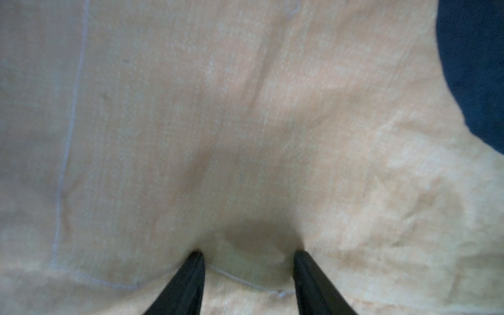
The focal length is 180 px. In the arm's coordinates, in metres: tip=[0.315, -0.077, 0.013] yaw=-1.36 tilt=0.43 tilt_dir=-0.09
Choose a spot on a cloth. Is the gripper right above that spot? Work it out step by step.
Cloth: pixel (247, 130)
Going straight down, the gripper lands at: (250, 257)
Gap right in the picture: about -0.002 m
Gap up in the picture: about 0.064 m
Picture right, in the arm's axes = (cos(yaw), sin(yaw)) = (cos(-1.36), sin(-1.36)) = (0.209, -0.978)
Picture up, in the arm's axes = (-sin(yaw), cos(yaw)) = (0.978, 0.209)
Move = gap right * picture right + gap up * picture up = -0.002 * (0.209, -0.978) + 0.064 * (0.978, 0.209) = (0.062, 0.015) m
Goal = tip + move = (0.315, -0.077) + (0.062, 0.015) = (0.377, -0.062) m
Length of the move = sqrt(0.062^2 + 0.015^2) = 0.064 m
Lined up (within 0.02 m)? 0.064 >= 0.02, so no
